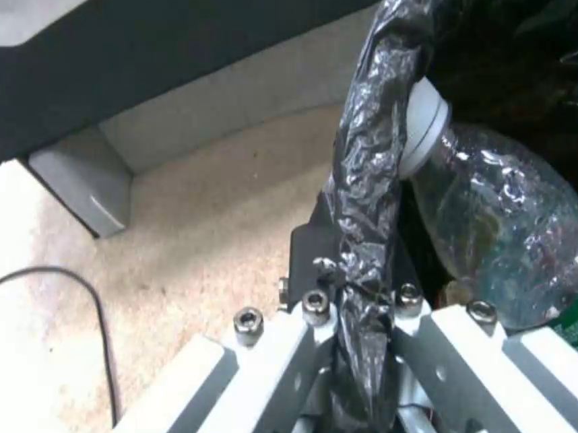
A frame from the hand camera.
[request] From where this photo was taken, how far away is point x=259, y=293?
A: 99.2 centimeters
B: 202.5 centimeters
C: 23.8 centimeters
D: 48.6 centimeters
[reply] D: 48.6 centimeters
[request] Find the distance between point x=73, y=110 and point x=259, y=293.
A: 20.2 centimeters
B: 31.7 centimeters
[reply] B: 31.7 centimeters
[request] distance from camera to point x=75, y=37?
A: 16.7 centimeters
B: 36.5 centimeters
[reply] B: 36.5 centimeters
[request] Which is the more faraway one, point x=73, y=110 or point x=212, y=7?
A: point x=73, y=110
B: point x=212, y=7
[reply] A: point x=73, y=110
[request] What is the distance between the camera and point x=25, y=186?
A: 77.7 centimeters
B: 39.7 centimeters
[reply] A: 77.7 centimeters
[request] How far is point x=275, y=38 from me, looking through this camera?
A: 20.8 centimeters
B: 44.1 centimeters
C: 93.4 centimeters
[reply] B: 44.1 centimeters
